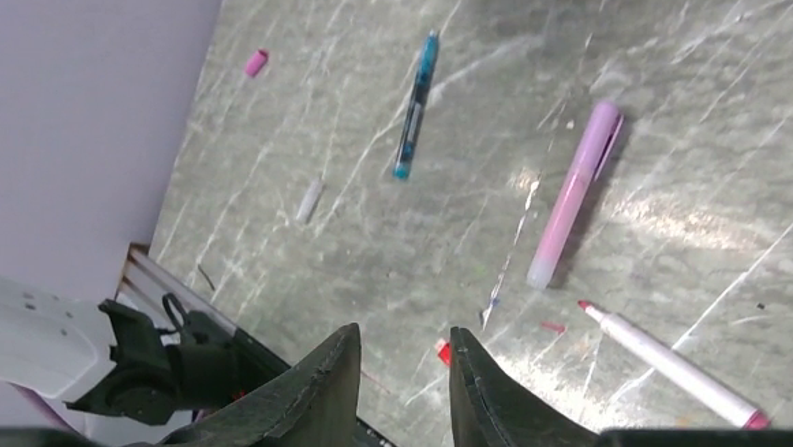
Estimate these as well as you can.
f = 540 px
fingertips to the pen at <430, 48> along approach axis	0.329 meters
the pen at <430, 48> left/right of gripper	right
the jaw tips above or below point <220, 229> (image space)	below
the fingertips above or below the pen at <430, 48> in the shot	below
